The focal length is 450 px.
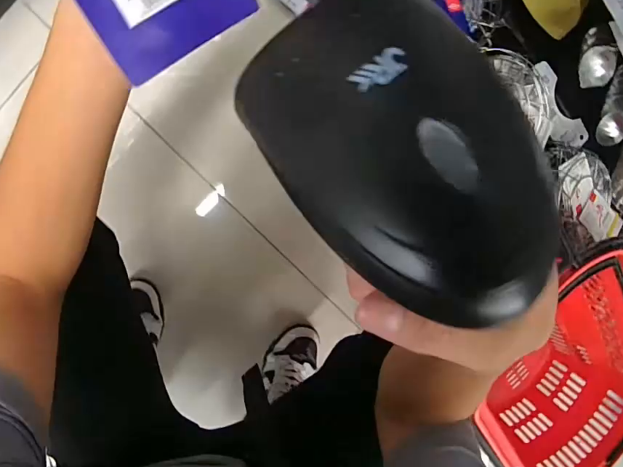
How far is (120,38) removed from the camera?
0.558 feet

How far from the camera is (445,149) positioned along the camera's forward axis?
0.317 feet

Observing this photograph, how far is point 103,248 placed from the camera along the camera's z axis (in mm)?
449

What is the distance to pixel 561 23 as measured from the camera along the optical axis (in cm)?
58.8

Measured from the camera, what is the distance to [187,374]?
0.759 m

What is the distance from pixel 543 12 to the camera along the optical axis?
58.9 cm

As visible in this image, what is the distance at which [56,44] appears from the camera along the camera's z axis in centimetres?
20.6
